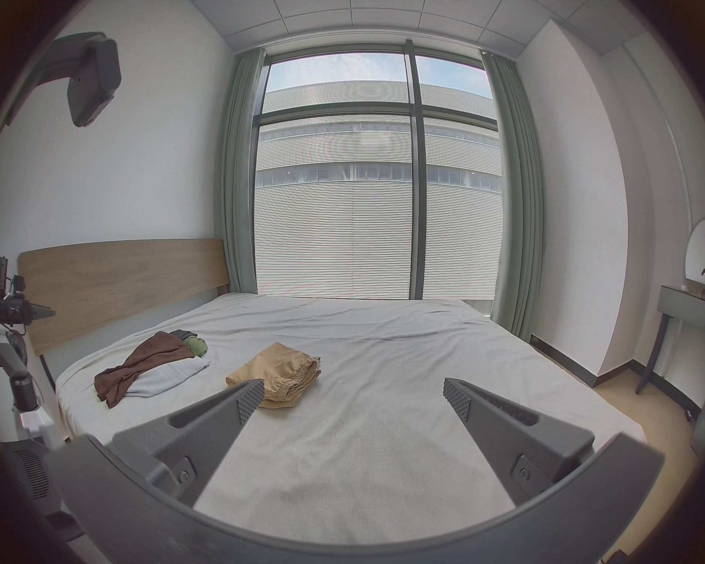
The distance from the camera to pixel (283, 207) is 5.0ft.
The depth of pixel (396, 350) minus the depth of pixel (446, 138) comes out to -1.9ft.
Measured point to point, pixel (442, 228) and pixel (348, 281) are 2.9ft apart.
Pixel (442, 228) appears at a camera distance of 4.6ft.
